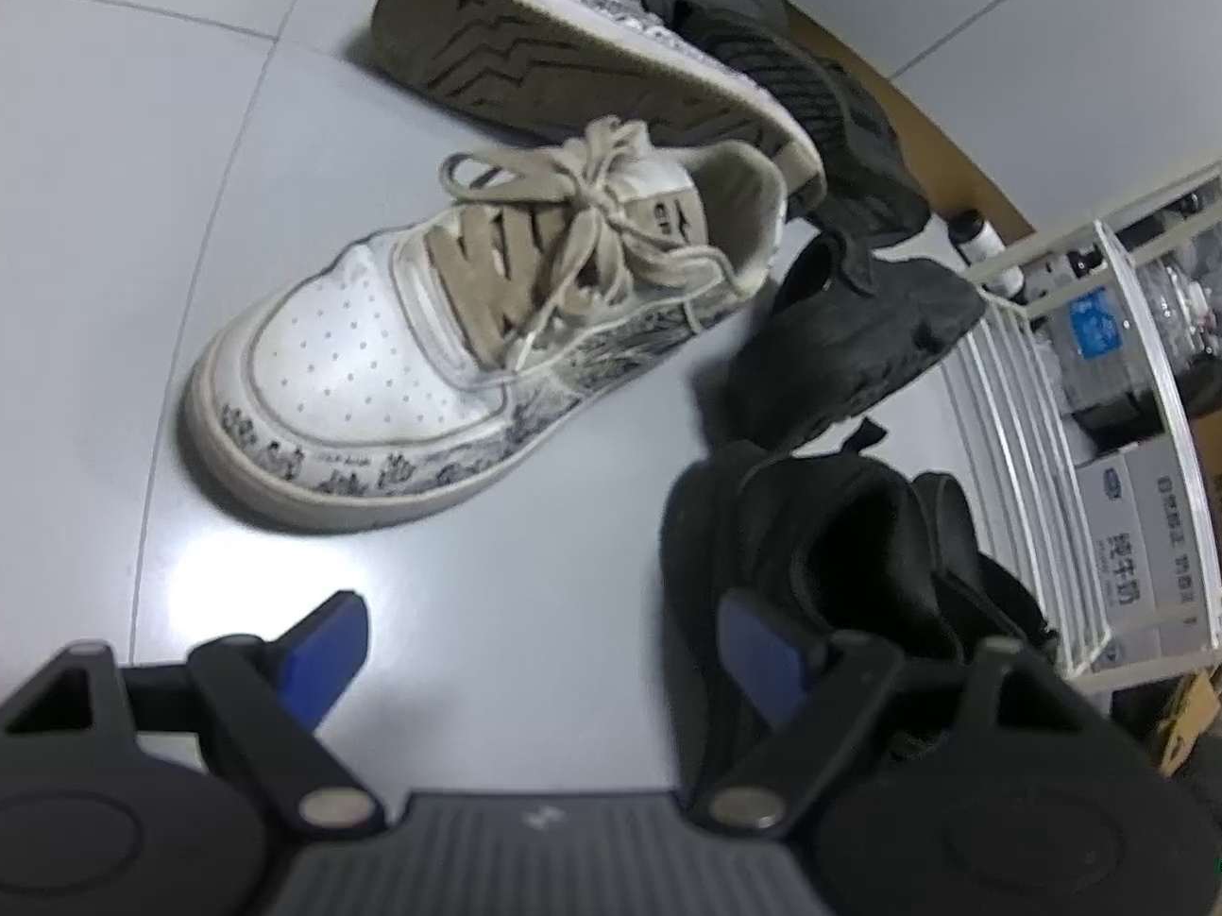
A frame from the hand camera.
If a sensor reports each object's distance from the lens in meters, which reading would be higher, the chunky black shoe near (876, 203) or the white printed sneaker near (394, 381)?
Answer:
the chunky black shoe
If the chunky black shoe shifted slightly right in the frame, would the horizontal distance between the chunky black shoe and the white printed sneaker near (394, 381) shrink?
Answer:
no
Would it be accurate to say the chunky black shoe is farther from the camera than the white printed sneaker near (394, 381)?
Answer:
yes
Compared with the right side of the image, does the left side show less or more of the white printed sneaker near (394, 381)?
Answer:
more
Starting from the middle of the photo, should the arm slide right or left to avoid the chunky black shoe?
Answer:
left
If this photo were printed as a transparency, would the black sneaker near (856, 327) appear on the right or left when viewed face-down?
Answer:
left
